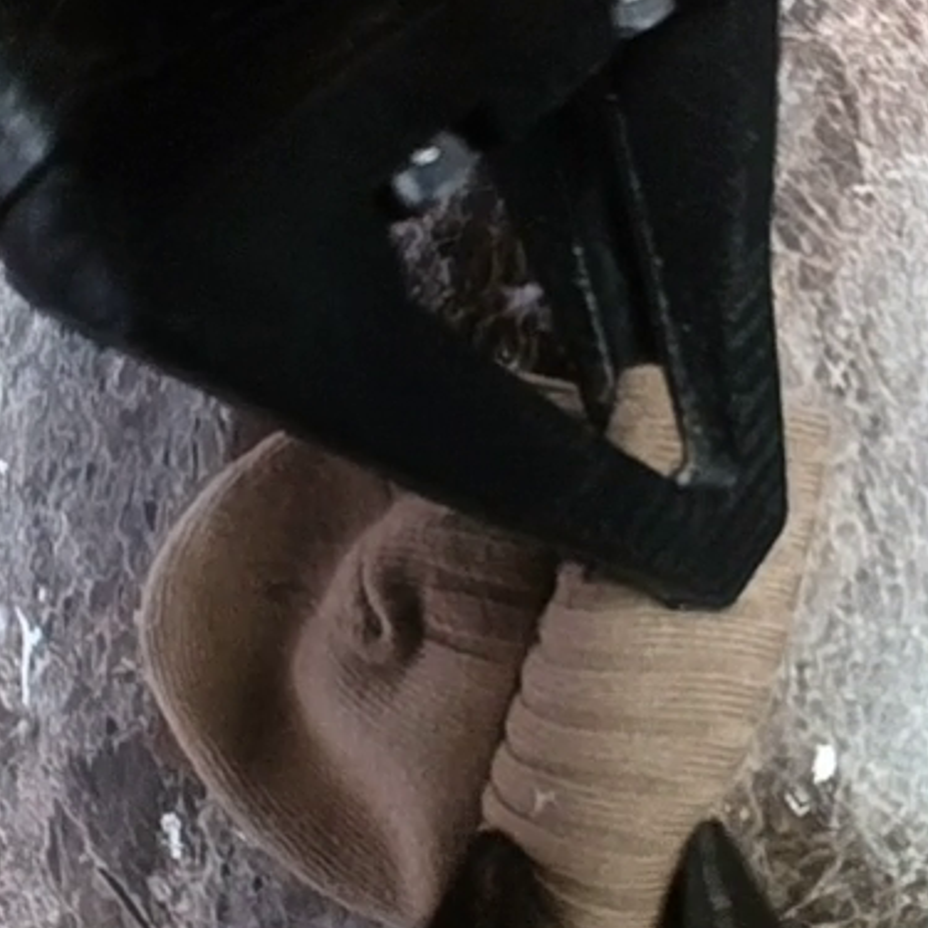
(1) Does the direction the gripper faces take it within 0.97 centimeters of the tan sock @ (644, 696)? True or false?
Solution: false
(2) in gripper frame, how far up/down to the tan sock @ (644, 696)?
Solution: 2.1 centimeters up.
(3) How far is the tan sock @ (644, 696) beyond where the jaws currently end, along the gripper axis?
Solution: 0.5 centimeters.
